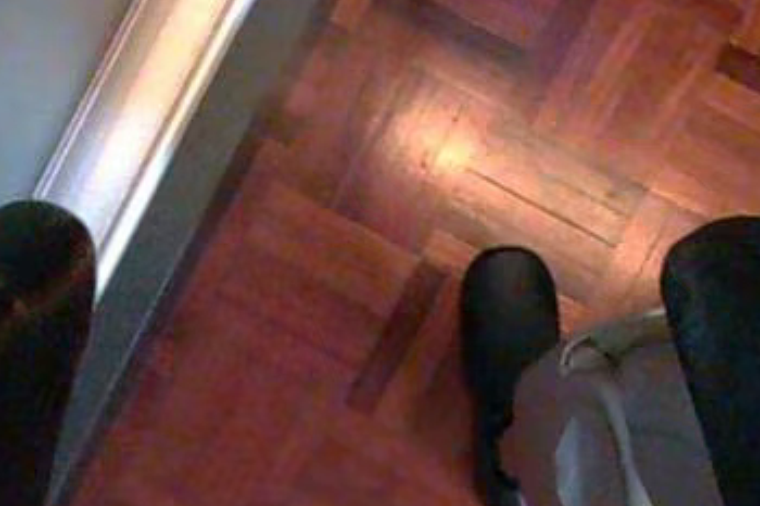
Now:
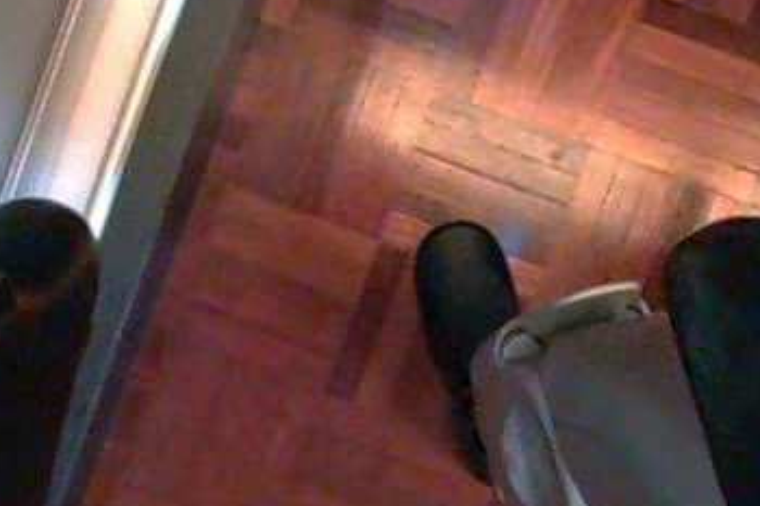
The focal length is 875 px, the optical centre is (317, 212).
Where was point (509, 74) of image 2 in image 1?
[573, 107]
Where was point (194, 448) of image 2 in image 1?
[204, 443]
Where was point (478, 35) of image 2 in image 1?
[547, 63]
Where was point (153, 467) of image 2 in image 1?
[159, 457]
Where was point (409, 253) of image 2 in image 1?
[449, 273]
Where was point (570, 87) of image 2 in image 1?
[633, 127]
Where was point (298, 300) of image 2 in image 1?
[329, 307]
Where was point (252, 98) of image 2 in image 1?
[311, 97]
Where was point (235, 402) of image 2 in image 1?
[252, 402]
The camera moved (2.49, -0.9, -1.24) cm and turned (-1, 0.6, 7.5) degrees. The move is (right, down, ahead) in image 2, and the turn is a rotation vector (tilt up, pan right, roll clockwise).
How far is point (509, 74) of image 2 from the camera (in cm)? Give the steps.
Same point in image 1: (573, 107)
Lens distortion: small
With the camera's turn undone = (573, 107) rotated by (1, -0.6, -7.5) degrees = (547, 60)
Parallax in x = 547 - 509 = 38 px
Pixels from centre = 547 - 317 = 230 px
Depth = (focal length * move right - pixels from centre * move ahead) / parallax = (875 * 2.49 - 230 * (-1.24)) / 38 = (2178.75 - (-285.2)) / 38 = 2463.95 / 38 = 64.8 cm
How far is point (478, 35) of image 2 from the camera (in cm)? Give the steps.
Same point in image 1: (547, 63)
Lens distortion: small
With the camera's turn undone = (547, 63) rotated by (1, -0.6, -7.5) degrees = (516, 19)
Parallax in x = 516 - 478 = 38 px
Pixels from centre = 516 - 317 = 199 px
Depth = (focal length * move right - pixels from centre * move ahead) / parallax = (875 * 2.49 - 199 * (-1.24)) / 38 = (2178.75 - (-246.76)) / 38 = 2425.51 / 38 = 63.8 cm
